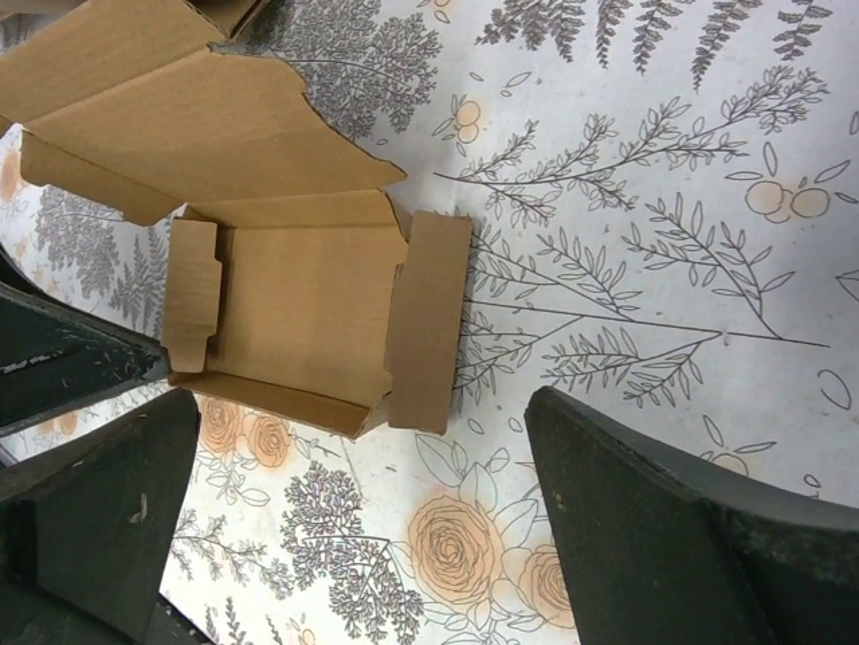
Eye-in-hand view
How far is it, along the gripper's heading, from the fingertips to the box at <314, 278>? about 10.7 cm
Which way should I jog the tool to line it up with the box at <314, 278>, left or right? left
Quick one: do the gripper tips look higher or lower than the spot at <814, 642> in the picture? higher
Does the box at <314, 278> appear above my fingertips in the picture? yes
